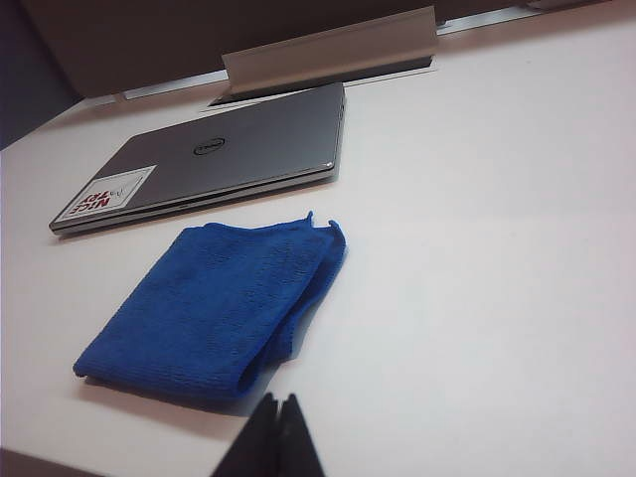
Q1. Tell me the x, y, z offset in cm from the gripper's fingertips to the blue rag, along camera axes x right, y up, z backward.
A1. (-6.4, -1.3, -20.2)

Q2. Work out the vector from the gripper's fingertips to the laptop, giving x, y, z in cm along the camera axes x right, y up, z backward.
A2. (-4.8, 14.0, -40.7)

